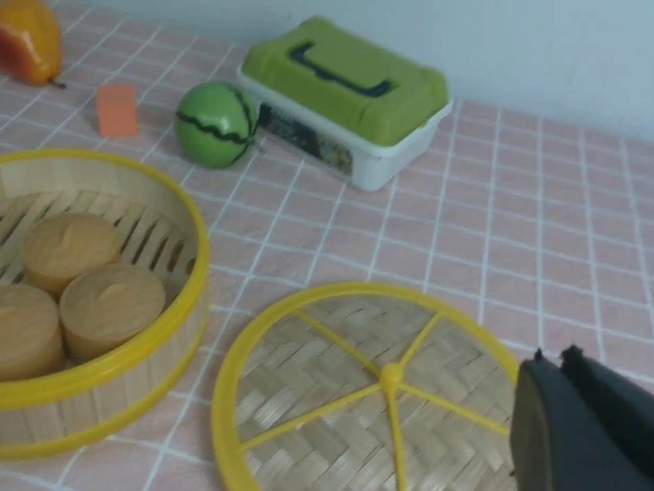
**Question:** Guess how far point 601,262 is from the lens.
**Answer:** 22.9 in

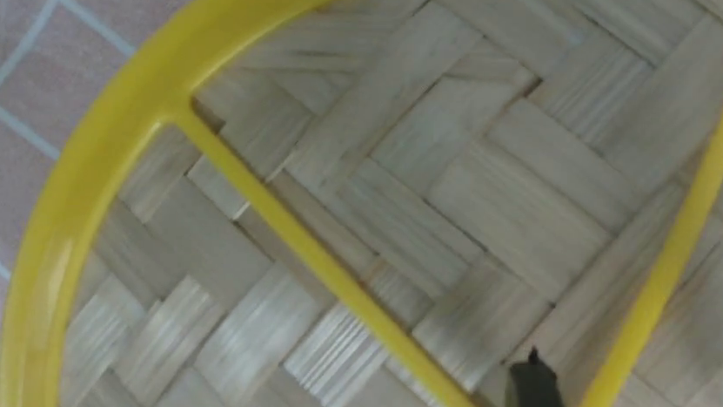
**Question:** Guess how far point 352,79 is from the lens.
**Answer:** 6.5 in

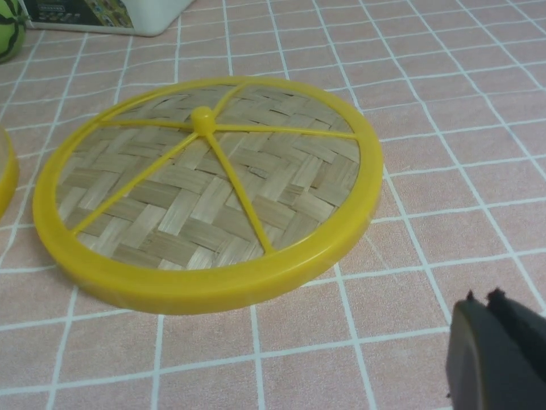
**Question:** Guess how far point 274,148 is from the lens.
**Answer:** 12.7 in

